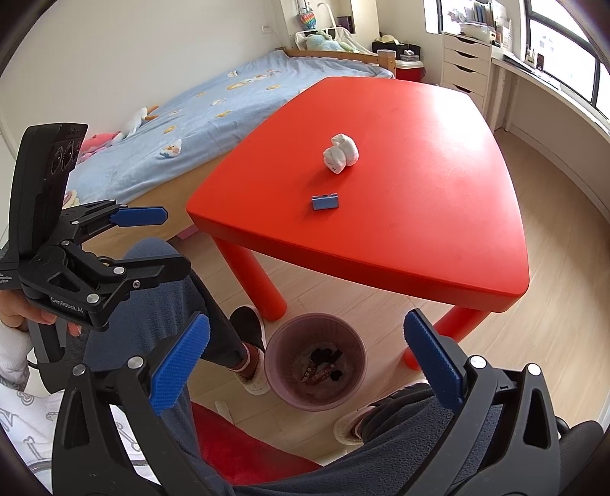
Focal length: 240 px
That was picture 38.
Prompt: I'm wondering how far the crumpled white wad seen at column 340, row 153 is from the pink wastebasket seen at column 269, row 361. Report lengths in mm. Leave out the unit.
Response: 414

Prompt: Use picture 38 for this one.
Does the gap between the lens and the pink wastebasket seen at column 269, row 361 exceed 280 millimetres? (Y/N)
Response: Y

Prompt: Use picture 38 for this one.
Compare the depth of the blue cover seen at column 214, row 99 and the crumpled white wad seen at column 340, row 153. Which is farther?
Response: blue cover

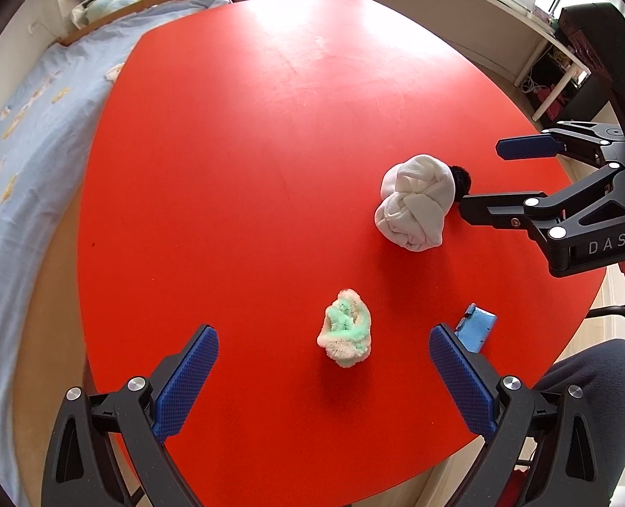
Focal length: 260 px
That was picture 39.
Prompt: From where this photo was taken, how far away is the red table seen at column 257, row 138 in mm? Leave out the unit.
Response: 184

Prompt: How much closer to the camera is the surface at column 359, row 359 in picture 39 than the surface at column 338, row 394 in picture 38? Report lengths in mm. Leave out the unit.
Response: 361

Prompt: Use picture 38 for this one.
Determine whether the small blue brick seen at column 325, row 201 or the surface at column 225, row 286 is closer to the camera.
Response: small blue brick seen at column 325, row 201

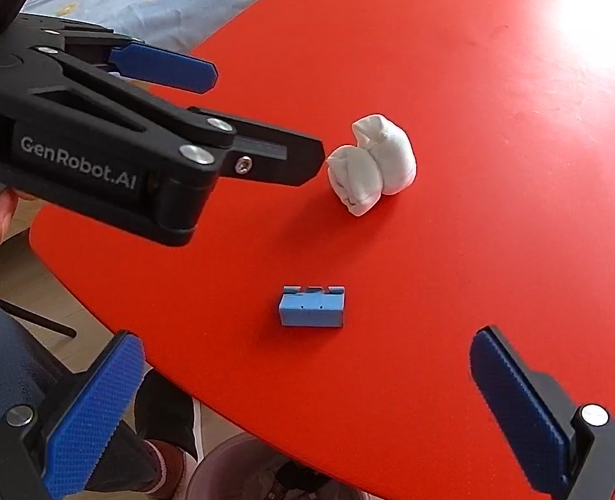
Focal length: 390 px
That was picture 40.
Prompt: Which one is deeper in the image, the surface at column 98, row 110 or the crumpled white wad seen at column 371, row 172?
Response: crumpled white wad seen at column 371, row 172

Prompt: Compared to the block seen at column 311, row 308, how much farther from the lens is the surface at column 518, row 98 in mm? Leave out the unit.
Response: 85

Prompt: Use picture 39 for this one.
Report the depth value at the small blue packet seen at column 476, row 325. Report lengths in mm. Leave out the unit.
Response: 131

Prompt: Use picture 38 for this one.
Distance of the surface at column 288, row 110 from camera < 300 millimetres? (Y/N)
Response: N

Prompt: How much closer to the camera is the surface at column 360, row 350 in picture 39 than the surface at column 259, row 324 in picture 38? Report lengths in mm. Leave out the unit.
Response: 557

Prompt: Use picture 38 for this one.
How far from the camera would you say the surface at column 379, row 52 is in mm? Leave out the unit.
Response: 752

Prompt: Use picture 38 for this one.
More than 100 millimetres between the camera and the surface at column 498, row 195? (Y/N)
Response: Y

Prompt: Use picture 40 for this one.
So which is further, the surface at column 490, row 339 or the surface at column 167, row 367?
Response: surface at column 167, row 367

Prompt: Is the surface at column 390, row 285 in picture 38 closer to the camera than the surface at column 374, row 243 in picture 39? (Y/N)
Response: N

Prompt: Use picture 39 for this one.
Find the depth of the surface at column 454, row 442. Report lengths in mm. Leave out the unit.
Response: 112

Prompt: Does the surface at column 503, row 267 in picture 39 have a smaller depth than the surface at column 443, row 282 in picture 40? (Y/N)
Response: Y

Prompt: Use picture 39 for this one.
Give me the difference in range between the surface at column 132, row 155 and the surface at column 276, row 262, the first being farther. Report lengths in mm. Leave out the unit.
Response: 26

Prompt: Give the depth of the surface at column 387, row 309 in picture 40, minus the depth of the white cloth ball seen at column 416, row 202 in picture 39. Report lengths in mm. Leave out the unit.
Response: 71

